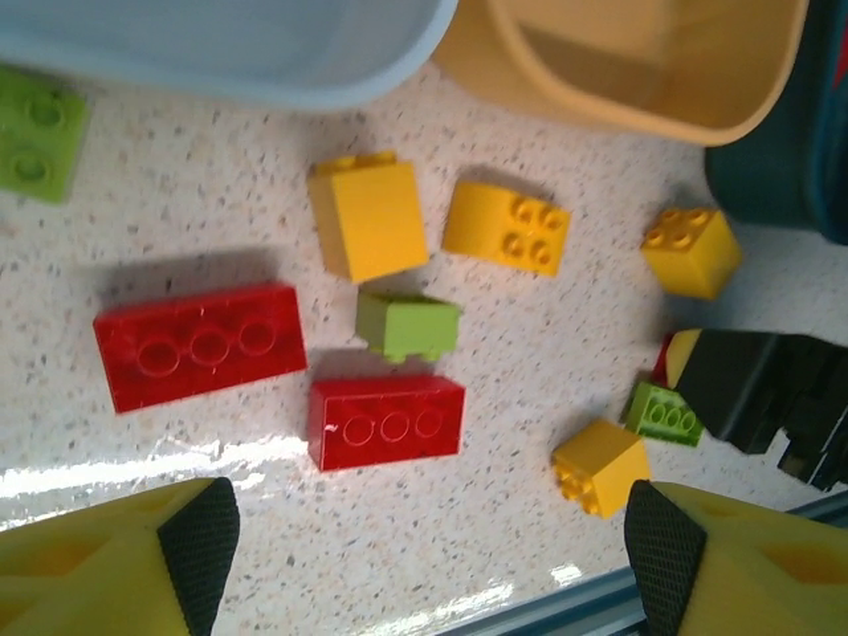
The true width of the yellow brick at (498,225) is 3.1cm.
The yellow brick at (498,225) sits 22.2cm from the camera.
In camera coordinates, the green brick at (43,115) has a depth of 14.4cm.
